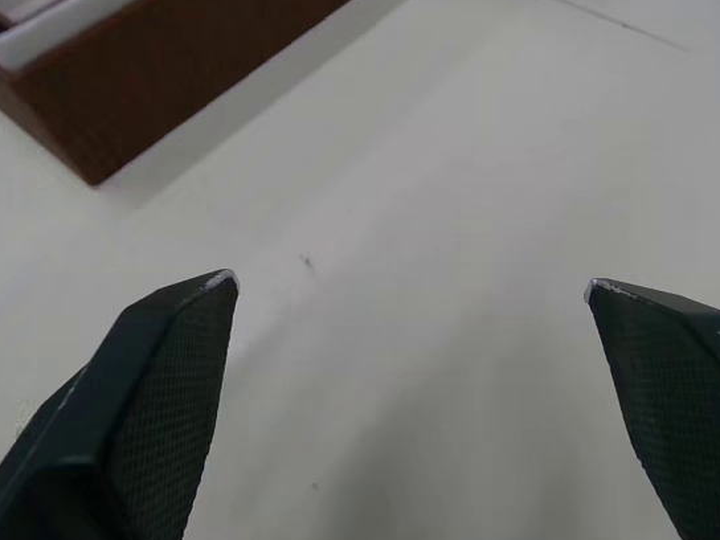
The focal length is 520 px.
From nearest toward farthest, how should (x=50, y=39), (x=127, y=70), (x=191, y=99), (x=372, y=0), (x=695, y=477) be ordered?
(x=695, y=477), (x=50, y=39), (x=127, y=70), (x=191, y=99), (x=372, y=0)

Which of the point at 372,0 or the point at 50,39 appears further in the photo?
the point at 372,0

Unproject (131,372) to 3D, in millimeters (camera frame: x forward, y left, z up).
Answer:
(64, 28, -12)

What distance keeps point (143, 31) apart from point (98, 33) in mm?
16

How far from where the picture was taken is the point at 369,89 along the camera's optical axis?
0.710ft

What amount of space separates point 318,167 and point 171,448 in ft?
0.46

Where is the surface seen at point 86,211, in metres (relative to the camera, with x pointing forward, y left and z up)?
(0.193, 0.101, 0.022)

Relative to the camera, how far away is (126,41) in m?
0.17

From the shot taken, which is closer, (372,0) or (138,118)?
(138,118)

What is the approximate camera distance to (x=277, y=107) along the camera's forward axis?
215mm

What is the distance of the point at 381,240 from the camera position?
17.5 centimetres

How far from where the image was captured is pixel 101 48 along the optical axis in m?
0.17

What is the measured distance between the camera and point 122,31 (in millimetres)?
169

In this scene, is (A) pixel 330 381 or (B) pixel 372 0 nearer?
(A) pixel 330 381

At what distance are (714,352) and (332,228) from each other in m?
0.13

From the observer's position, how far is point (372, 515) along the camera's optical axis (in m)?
0.13

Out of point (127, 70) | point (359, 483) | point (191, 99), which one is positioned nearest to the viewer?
point (359, 483)

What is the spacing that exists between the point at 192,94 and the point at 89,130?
4.3cm

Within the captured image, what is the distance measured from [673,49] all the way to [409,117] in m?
0.12

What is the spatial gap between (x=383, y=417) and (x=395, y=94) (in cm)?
13.4

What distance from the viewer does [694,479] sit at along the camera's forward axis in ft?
0.23

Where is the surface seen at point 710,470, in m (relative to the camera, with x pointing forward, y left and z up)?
(0.068, -0.047, -0.027)

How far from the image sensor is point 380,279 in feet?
0.55
